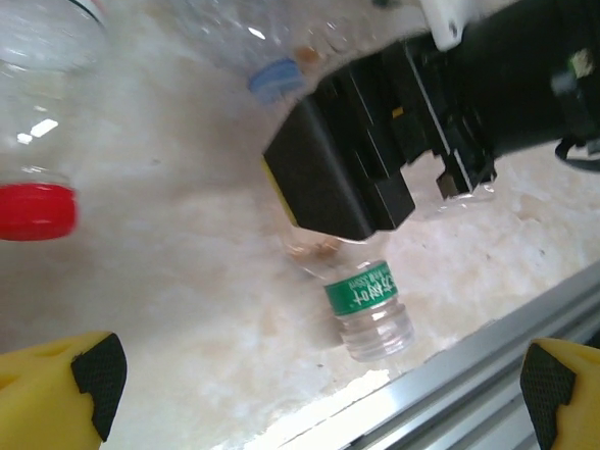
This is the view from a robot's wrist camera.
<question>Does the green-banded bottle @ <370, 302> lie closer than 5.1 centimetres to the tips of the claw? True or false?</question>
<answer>false</answer>
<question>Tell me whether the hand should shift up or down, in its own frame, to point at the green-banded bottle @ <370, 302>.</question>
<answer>down</answer>
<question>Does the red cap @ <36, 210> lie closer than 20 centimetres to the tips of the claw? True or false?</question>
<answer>true</answer>
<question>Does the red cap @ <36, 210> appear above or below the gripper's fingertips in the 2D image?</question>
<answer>above</answer>
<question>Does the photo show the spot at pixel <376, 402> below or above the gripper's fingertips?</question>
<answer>below</answer>
